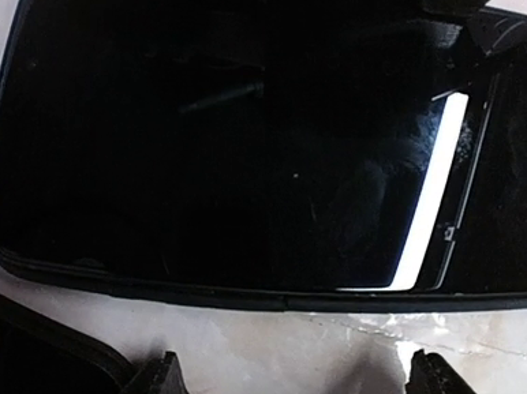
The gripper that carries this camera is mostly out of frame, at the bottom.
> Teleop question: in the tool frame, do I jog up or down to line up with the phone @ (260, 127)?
Up.
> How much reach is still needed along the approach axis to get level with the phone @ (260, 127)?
Approximately 3.4 centimeters.
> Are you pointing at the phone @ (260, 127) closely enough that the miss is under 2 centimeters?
No.
